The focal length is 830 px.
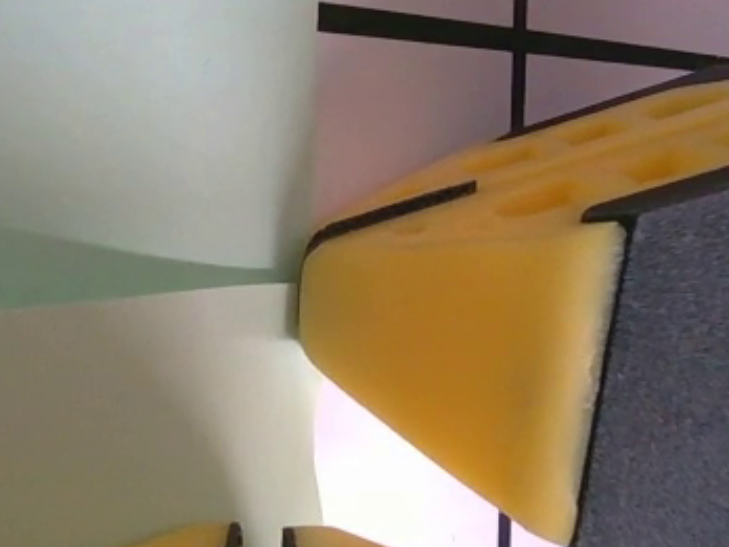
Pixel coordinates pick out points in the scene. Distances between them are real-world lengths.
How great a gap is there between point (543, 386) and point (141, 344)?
44mm

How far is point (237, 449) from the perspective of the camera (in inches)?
4.12

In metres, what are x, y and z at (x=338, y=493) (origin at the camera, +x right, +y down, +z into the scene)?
(-0.004, 0.033, 0.125)

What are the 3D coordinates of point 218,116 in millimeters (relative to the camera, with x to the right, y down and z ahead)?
(-18, -19, 99)

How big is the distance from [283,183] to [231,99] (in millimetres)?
14

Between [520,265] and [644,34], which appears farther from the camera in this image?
[644,34]

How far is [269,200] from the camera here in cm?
10.7

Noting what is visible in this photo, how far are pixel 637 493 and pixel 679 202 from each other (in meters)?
0.030

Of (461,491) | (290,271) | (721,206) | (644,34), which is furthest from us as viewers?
(644,34)

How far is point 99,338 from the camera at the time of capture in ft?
0.293

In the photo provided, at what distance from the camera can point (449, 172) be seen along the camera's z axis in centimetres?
12.0

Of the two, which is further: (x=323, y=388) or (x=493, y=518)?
(x=493, y=518)

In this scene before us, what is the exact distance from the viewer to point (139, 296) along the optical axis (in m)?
0.094

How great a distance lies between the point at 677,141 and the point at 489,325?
0.108ft

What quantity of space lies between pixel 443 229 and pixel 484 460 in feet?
0.084

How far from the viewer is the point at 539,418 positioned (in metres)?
0.086

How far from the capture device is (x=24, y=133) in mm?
82

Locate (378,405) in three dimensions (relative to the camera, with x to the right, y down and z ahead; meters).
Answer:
(0.001, 0.016, 0.101)

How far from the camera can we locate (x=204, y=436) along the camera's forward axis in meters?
0.100

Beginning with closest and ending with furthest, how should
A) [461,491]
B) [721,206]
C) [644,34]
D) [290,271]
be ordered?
[721,206] → [290,271] → [461,491] → [644,34]

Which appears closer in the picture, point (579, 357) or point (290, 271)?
point (579, 357)

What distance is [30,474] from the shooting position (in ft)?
0.273

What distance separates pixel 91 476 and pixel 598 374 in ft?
0.178
